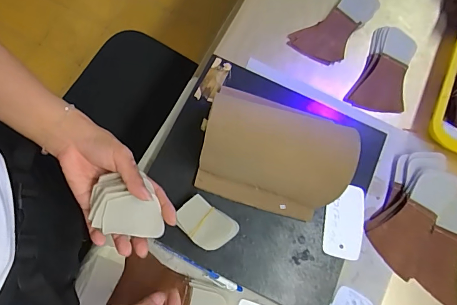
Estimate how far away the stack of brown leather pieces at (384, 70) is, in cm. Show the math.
Endpoints: (404, 32), (368, 111)
Real span ≈ 14.8 cm
Apparent span = √((404 − 368)² + (111 − 32)²) = 87 px
Focal length ≈ 360 px
Depth = focal length × real span ÷ apparent span = 360 × 14.8 ÷ 87 = 61.2 cm
